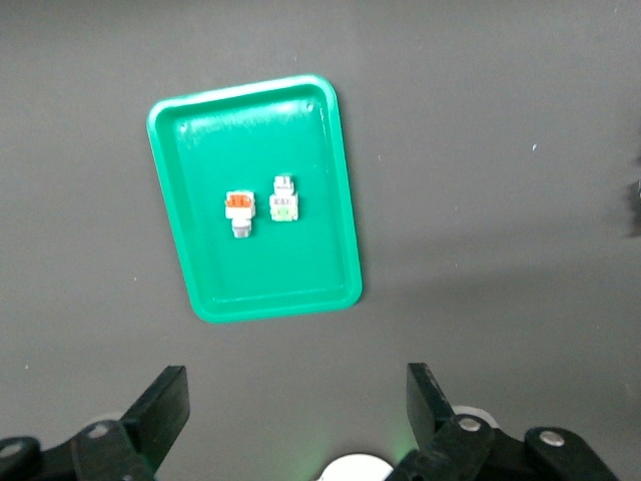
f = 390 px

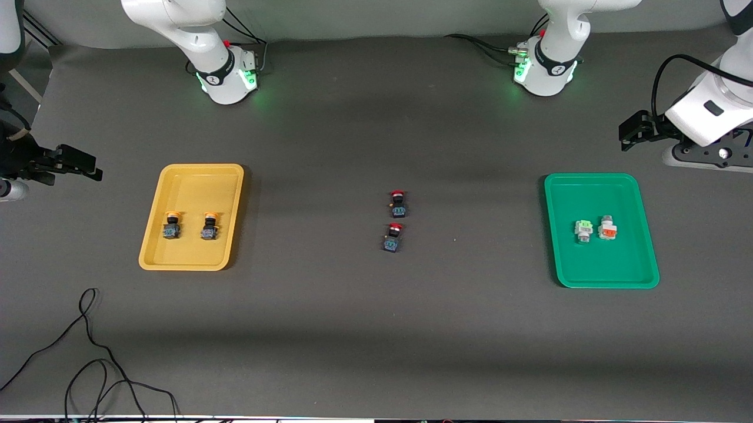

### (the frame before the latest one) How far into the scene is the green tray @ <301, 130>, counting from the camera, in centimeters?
54.6 cm

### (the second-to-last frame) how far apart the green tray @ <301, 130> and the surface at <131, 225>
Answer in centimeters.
30.3 cm

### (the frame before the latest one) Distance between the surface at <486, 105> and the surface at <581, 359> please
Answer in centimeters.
42.1 cm

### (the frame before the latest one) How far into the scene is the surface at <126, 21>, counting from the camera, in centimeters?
52.6 cm

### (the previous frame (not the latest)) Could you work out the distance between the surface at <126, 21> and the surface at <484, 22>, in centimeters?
47.8 cm

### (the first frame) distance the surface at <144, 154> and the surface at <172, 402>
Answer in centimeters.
51.8 cm

